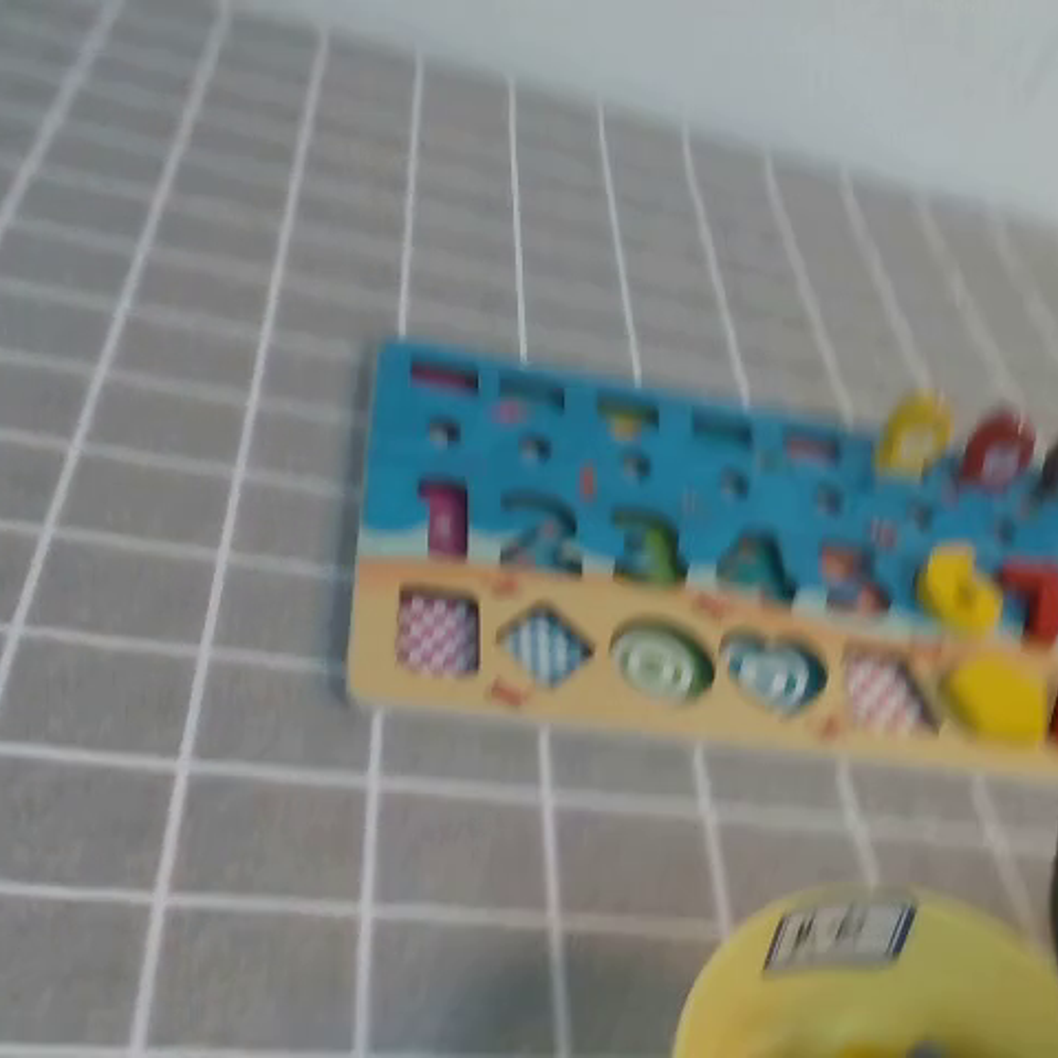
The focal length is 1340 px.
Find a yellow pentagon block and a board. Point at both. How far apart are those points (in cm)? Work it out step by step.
Yellow pentagon block: at (992, 693), depth ≈ 46.1 cm
Board: at (605, 552), depth ≈ 45.9 cm
Difference in the image plane ≈ 14.2 cm
Depth difference = 46.1 − 45.9 = 0.2 cm
Distance = √(difference in the image plane² + depth difference²) = √(14.2² + 0.2²) = 14.2 cm
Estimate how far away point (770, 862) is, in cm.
38.8
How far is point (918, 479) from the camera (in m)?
0.554
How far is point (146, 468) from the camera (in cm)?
42.7
